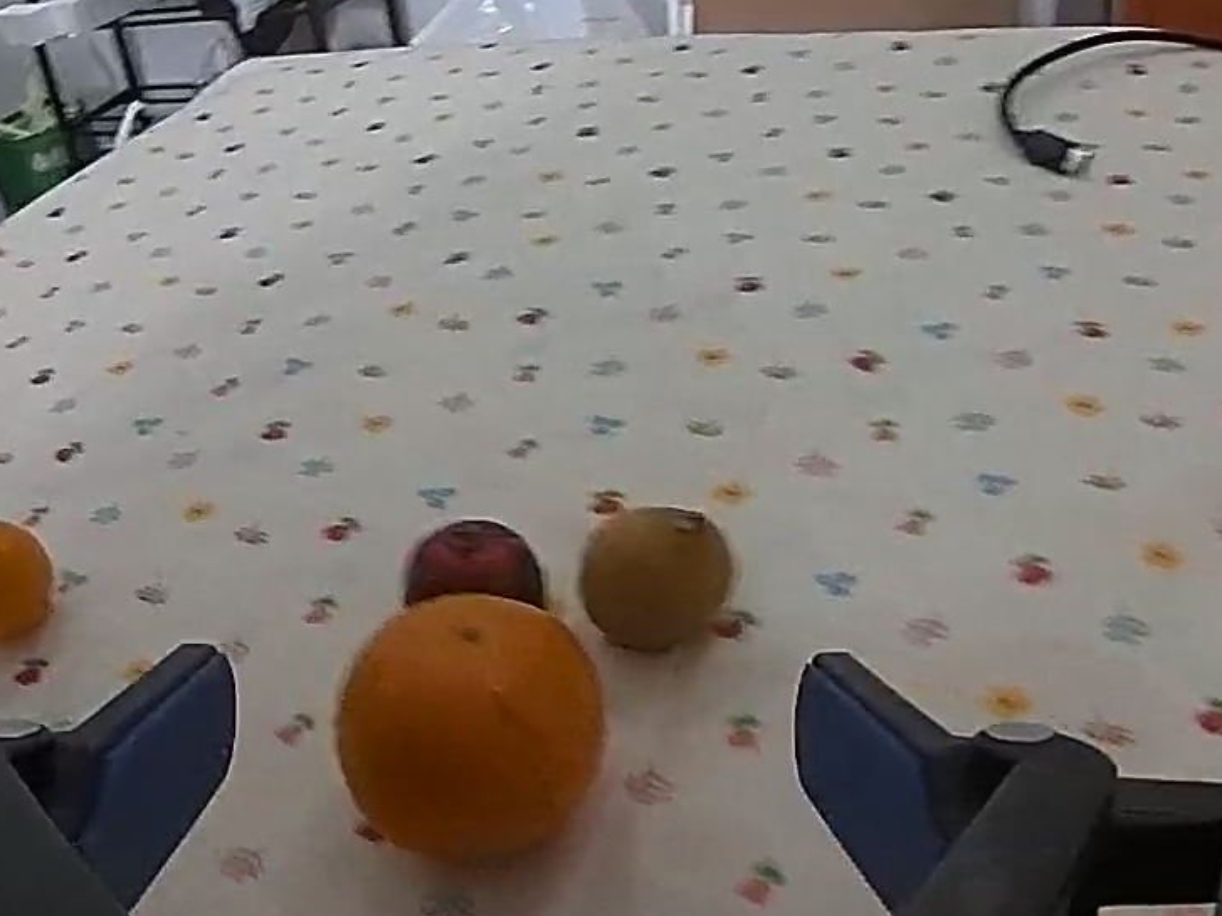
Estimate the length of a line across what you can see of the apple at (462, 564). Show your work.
Physical size ~ 2.6 cm
Edges: (404, 564), (542, 565)
Size in pixels = sqrt((542 - 404)**2 + (565 - 564)**2) = 138 px
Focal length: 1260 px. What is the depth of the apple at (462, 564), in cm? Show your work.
Distance from the camera = focal length * physical size / size in pixels = 1260 * 2.6 / 138 = 23.7 cm
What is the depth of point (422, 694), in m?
0.181
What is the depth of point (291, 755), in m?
0.215
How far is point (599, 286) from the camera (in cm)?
33.6
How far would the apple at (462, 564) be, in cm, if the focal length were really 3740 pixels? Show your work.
Distance from the camera = focal length * physical size / size in pixels = 3740 * 2.6 / 138 = 70.5 cm
